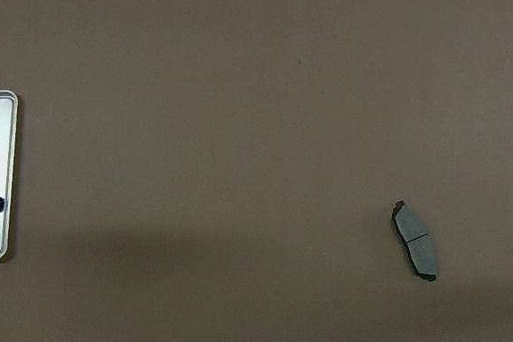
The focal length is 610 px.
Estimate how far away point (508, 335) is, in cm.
85.4
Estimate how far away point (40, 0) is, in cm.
91.4
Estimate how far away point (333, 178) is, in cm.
88.2
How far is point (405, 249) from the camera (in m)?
0.865
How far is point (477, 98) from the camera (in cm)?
89.7
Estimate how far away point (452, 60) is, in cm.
90.3
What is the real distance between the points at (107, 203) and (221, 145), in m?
0.182
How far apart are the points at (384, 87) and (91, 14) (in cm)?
44.4
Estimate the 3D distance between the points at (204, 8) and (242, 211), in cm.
31.1
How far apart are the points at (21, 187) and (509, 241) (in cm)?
69.4
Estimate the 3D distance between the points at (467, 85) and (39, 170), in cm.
63.2
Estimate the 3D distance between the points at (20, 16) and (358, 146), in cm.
53.2
